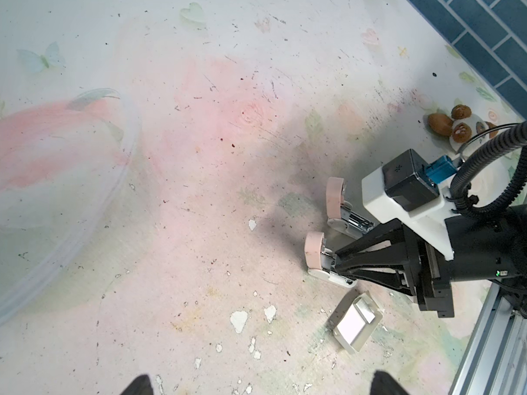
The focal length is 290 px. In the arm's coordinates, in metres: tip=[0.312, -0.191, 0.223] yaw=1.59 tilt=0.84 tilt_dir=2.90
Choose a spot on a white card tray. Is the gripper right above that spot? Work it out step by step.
White card tray: pixel (357, 321)
Where the gripper would land: (195, 348)
Offset right in the image ≈ 0.183 m
Offset up in the image ≈ 0.023 m
Image right, in the arm's axes = (cos(yaw), sin(yaw)) = (cos(1.59), sin(1.59)) = (-0.019, 1.000)
Image up, in the arm's axes = (-sin(yaw), cos(yaw)) = (-1.000, -0.019)
Move = offset right × image right + offset up × image up = 0.183 × (-0.019, 1.000) + 0.023 × (-1.000, -0.019) = (-0.026, 0.183) m
Target = tip + move = (0.312, -0.191) + (-0.026, 0.183) = (0.286, -0.008) m
Distance to move = √((-0.026)² + 0.183²) = 0.185 m
Lined up (within 0.02 m)? 0.185 ≥ 0.02, so no
